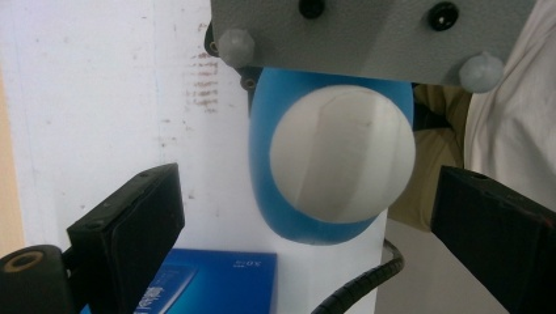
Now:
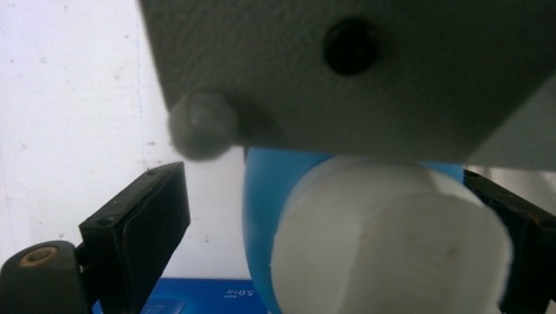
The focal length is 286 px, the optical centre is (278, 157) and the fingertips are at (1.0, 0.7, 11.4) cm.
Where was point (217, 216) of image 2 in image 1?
[226, 192]
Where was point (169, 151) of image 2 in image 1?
[183, 128]
